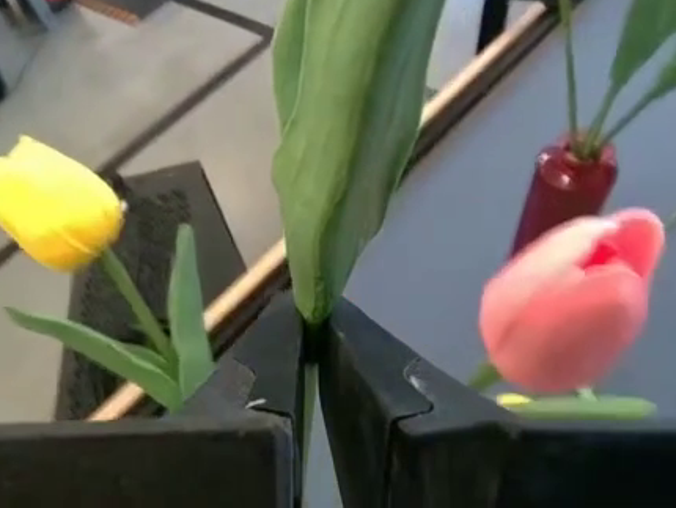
Moving sideways, through which edge could the red vase leave the frame only after the longer trip: left or right?
[A] left
[B] right
A
Suppose the red vase gets carried past the leaf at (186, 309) to its far side. Would it go right or left across the image?
[A] left
[B] right
A
If fog creeps into the image from the bottom edge, which of the leaf or the red vase is swallowed first?
[A] the red vase
[B] the leaf
B
Would lifting the leaf straight up in the picture leave it on the left side of the image?
[A] yes
[B] no
A
With y measured downward from the top of the image, whose center has the lower y number, the red vase or the leaf?
[A] the leaf
[B] the red vase
B
